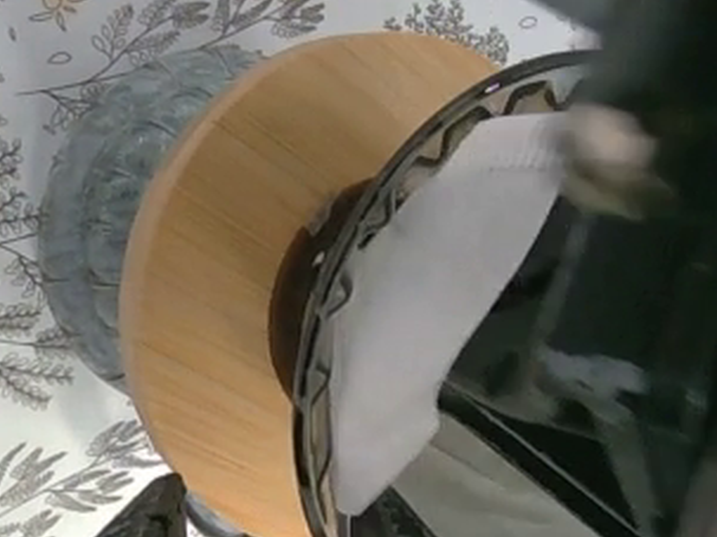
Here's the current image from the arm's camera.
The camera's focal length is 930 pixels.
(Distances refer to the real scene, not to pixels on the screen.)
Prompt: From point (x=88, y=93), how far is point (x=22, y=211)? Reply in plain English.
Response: Looks like 4.0 cm.

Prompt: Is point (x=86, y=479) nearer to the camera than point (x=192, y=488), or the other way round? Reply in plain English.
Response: Closer: point (x=192, y=488)

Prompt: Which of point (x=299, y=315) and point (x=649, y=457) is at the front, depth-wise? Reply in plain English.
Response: Point (x=649, y=457), it seems.

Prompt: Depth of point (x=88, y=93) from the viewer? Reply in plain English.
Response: About 27.4 cm from the camera.

